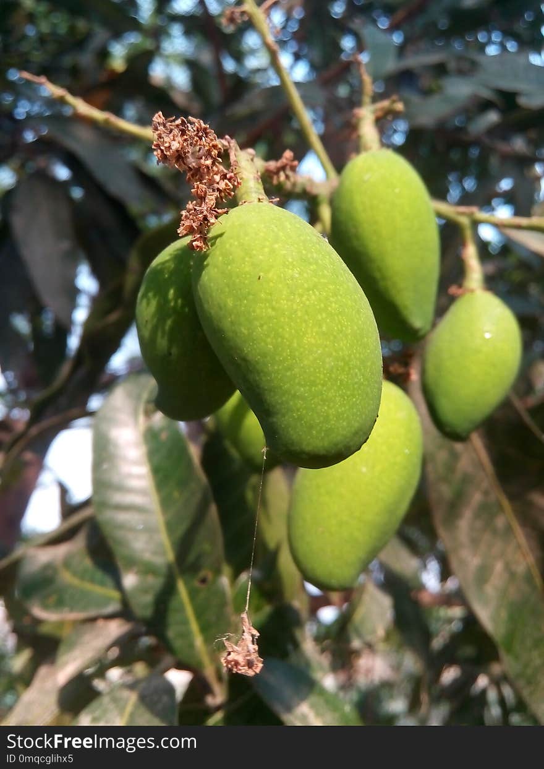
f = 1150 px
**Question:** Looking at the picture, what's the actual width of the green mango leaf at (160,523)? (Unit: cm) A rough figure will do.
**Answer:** 6 cm

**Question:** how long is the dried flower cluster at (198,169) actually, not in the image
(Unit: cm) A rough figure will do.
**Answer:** 5 cm

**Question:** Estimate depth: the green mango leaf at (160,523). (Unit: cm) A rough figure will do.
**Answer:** 57 cm

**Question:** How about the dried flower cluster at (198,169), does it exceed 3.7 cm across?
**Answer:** nope

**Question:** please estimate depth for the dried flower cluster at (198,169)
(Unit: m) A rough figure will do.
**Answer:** 0.39 m

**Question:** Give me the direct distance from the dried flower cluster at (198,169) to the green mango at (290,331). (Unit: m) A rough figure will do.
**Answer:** 0.08 m

